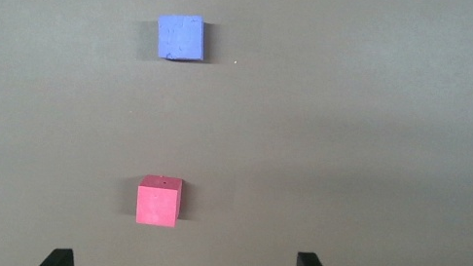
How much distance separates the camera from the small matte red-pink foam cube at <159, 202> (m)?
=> 0.568 m
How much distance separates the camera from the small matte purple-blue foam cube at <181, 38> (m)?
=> 0.526 m
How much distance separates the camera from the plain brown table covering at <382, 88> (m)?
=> 0.586 m
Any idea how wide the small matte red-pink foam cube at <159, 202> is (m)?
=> 0.067 m
